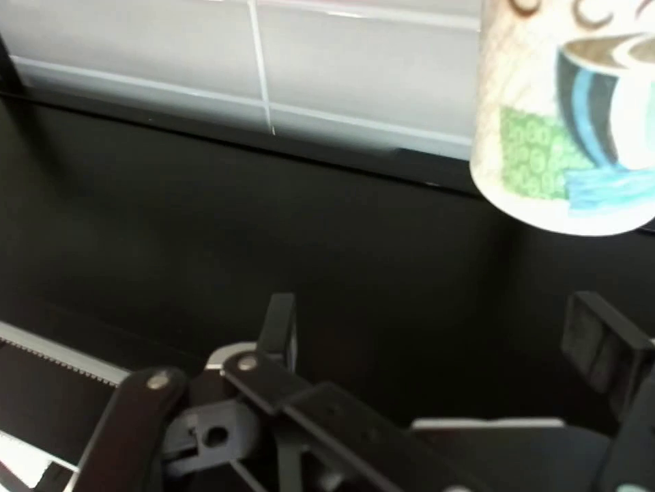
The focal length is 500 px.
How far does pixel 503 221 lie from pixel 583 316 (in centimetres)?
26.7

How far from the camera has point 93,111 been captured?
1.748 feet

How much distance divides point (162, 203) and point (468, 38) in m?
0.283

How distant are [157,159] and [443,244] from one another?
0.276 m

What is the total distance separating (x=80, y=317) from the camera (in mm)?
340

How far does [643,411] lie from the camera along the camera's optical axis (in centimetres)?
8.7

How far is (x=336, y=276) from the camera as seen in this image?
1.191 ft

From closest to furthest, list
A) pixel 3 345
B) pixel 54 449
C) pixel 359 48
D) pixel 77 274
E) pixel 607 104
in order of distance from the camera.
pixel 607 104, pixel 77 274, pixel 359 48, pixel 54 449, pixel 3 345

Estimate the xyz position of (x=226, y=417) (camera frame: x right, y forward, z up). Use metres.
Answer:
(-0.023, 0.114, -0.039)

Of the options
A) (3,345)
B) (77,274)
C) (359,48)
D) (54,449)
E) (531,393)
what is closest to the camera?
(531,393)

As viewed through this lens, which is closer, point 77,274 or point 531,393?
point 531,393

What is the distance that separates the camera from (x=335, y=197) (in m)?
0.428

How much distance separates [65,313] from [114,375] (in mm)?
65

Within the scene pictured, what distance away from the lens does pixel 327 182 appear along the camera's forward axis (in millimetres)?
442

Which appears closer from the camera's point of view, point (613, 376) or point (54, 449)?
point (613, 376)

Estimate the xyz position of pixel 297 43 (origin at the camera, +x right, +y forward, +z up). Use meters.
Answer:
(-0.026, 0.450, 0.181)

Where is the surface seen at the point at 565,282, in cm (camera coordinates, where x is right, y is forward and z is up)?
(16.9, 35.3, -2.6)

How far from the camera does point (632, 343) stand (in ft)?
0.406

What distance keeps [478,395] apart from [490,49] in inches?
8.58

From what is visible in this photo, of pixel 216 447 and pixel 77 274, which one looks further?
pixel 77 274

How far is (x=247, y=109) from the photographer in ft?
1.678

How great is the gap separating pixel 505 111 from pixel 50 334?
316 mm

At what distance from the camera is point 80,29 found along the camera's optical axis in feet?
1.740
